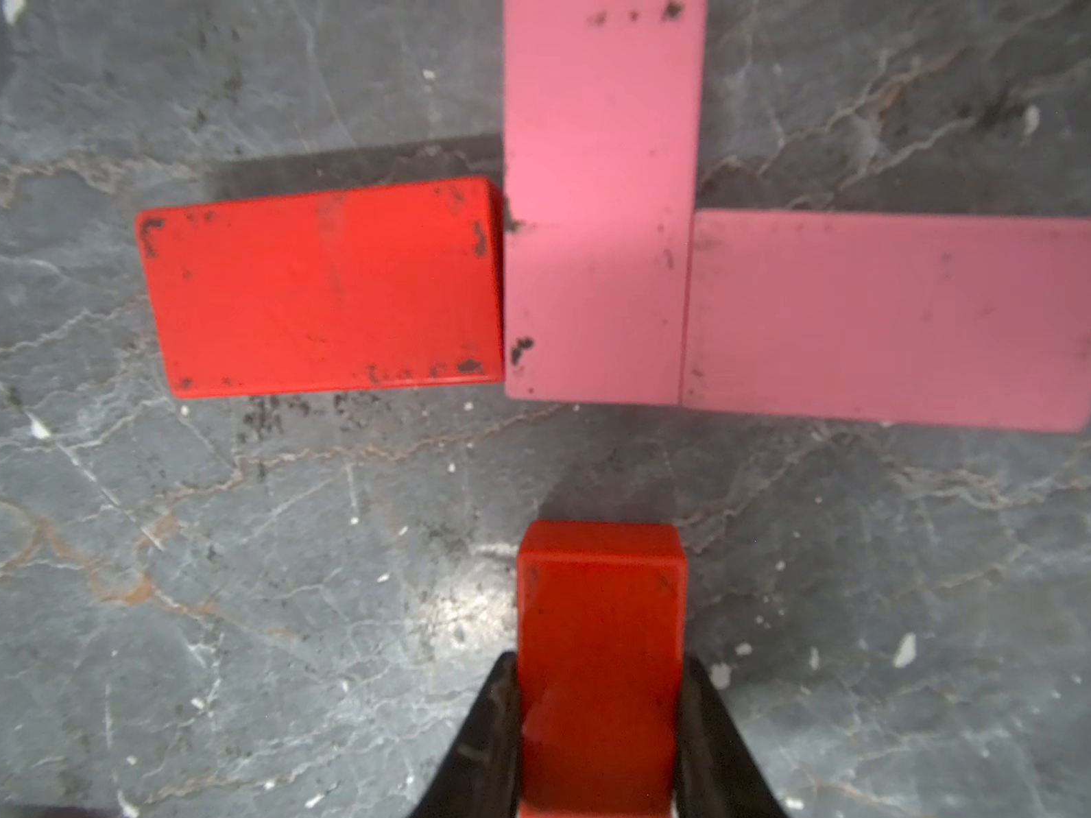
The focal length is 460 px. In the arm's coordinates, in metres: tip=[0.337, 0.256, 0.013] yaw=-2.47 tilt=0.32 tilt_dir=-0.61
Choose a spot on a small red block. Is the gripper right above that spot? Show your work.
Small red block: pixel (598, 592)
Going straight down, the gripper lands at: (604, 675)
Gap right in the picture ≈ 0.000 m
Gap up in the picture ≈ 0.024 m
Picture right, in the arm's axes = (cos(yaw), sin(yaw)) = (cos(-2.47), sin(-2.47)) = (-0.783, -0.622)
Picture up, in the arm's axes = (-sin(yaw), cos(yaw)) = (0.622, -0.783)
Move = gap right × picture right + gap up × picture up = 0.000 × (-0.783, -0.622) + 0.024 × (0.622, -0.783) = (0.015, -0.019) m
New position = tip + move = (0.337, 0.256) + (0.015, -0.019) = (0.352, 0.237) m
Distance to move = √(0.015² + (-0.019)²) = 0.024 m
Lined up (within 0.02 m)? 0.024 ≥ 0.02, so no
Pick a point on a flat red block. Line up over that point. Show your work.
Flat red block: pixel (321, 284)
Going straight down, the gripper lands at: (604, 675)
Gap right in the picture ≈ -0.046 m
Gap up in the picture ≈ 0.072 m
Picture right, in the arm's axes = (cos(yaw), sin(yaw)) = (cos(-2.47), sin(-2.47)) = (-0.783, -0.622)
Picture up, in the arm's axes = (-sin(yaw), cos(yaw)) = (0.622, -0.783)
Move = gap right × picture right + gap up × picture up = -0.046 × (-0.783, -0.622) + 0.072 × (0.622, -0.783) = (0.081, -0.028) m
New position = tip + move = (0.337, 0.256) + (0.081, -0.028) = (0.418, 0.228) m
Distance to move = √(0.081² + (-0.028)²) = 0.086 m
Lined up already (within 0.02 m)? 0.086 ≥ 0.02, so no
